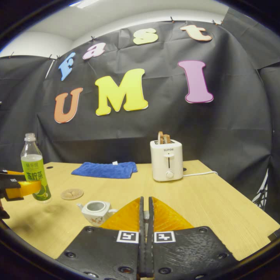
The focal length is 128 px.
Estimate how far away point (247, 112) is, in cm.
52.5
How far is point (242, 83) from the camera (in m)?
0.487
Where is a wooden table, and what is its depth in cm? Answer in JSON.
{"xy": [209, 202], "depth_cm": 30.8}
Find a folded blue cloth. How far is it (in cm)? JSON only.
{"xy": [106, 169], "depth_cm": 65.2}
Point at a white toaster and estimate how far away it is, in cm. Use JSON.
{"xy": [166, 165], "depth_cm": 48.8}
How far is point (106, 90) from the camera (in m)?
0.743
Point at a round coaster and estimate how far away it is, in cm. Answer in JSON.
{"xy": [72, 193], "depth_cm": 40.0}
